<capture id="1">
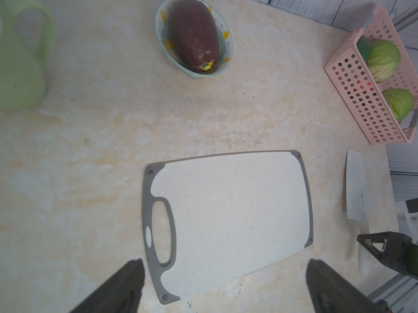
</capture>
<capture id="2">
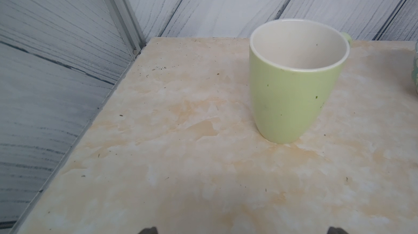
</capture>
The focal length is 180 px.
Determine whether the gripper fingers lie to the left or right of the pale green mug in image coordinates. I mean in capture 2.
Left
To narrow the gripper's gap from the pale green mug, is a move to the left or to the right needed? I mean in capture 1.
Left
